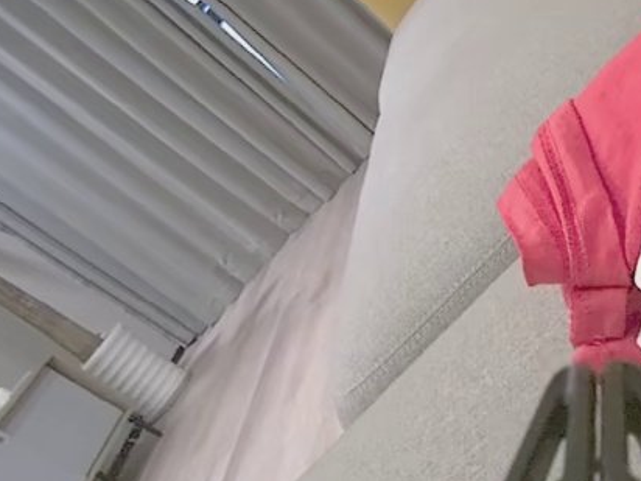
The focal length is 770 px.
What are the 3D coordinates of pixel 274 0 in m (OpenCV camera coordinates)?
(-0.166, -1.020, 3.667)

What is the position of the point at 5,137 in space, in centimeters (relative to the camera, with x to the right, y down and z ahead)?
(-131.6, -43.1, 406.5)

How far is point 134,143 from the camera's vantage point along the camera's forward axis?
3.999 meters

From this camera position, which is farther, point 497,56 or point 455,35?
point 455,35

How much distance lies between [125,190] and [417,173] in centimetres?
341.3

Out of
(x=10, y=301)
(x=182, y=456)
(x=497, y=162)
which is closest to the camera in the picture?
(x=497, y=162)

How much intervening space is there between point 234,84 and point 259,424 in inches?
78.71

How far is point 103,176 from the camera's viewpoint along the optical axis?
4.072 m

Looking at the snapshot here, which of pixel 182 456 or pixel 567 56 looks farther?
pixel 182 456

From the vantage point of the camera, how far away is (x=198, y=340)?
4279 millimetres

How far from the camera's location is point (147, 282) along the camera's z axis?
13.869ft

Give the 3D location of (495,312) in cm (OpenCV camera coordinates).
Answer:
(8.3, 3.4, 37.8)

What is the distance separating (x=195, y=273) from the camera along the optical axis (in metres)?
4.178

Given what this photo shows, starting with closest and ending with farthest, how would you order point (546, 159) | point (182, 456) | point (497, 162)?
1. point (546, 159)
2. point (497, 162)
3. point (182, 456)

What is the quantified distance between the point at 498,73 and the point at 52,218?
12.010ft

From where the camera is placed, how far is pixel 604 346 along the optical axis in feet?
0.716

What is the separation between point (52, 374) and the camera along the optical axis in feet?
10.428

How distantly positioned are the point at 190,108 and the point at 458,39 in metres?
2.827

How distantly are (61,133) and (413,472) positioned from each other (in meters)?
3.907

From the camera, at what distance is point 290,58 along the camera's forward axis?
12.277 ft

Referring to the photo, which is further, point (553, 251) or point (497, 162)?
point (497, 162)

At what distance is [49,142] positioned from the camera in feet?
13.288

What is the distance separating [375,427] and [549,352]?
0.142 metres
